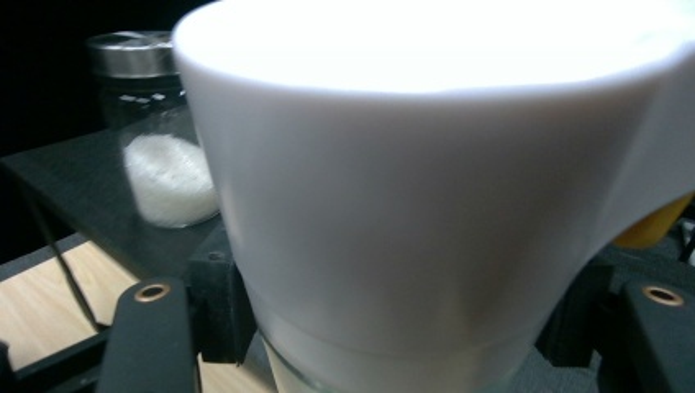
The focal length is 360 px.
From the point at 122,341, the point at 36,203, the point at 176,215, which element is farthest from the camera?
the point at 36,203

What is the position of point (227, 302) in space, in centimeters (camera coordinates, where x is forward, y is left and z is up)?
(7.4, 2.5, -2.2)

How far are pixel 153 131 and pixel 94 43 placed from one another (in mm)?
65

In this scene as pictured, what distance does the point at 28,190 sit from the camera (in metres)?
0.327

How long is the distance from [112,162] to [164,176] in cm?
15.2

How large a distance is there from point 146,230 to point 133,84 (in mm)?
107

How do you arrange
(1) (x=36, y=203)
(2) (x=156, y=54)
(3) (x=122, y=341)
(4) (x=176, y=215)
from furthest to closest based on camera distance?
(1) (x=36, y=203) → (4) (x=176, y=215) → (2) (x=156, y=54) → (3) (x=122, y=341)

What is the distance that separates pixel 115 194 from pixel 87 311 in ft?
0.523

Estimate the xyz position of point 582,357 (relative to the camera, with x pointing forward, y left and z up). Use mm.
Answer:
(77, -51, -35)

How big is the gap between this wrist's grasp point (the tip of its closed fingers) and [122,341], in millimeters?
73

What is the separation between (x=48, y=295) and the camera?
1.324 ft

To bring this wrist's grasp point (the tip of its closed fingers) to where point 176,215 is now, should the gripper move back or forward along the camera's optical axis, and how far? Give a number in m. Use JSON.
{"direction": "forward", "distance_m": 0.153}

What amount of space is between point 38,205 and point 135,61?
8.42 inches

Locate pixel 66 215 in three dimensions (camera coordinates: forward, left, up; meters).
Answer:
(0.287, 0.228, -0.016)

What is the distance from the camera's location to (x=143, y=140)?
244mm

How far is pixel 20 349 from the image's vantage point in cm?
34.9

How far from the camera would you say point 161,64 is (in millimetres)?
229

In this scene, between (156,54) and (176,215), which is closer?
(156,54)

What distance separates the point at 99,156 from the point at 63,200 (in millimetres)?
86

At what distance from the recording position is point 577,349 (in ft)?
0.250

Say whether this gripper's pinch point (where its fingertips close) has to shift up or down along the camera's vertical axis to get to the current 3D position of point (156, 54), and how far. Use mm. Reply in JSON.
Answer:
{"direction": "up", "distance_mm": 97}

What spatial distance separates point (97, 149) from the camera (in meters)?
0.383

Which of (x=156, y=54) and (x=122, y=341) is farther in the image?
(x=156, y=54)

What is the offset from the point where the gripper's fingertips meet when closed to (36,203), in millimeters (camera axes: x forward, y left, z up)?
(220, 301, -1)

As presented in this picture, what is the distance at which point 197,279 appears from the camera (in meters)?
0.074

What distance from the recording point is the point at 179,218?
26.7cm

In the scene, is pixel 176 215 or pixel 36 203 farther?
pixel 36 203
